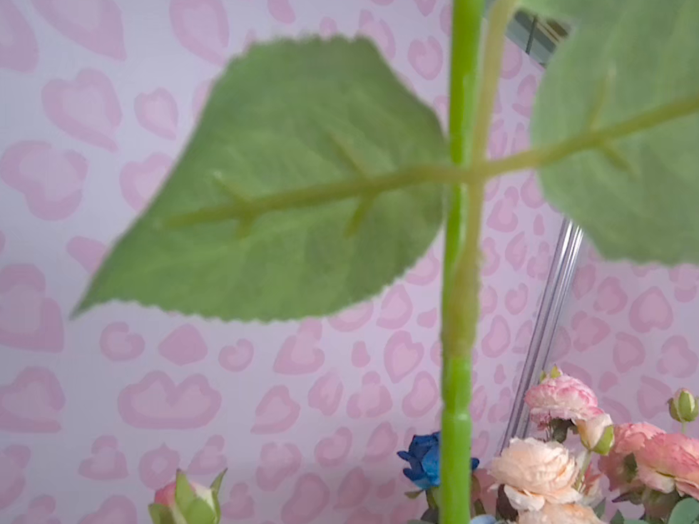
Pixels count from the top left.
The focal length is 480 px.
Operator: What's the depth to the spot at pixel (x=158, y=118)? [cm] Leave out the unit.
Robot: 54.9
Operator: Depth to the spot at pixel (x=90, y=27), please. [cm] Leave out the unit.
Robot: 51.8
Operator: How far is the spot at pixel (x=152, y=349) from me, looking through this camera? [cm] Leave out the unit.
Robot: 56.2
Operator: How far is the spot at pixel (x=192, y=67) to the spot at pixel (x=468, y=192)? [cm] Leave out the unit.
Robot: 54.4
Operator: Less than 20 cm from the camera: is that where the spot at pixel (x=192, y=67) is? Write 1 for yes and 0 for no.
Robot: 0
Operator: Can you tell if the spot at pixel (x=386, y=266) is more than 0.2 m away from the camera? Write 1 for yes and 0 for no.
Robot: 0
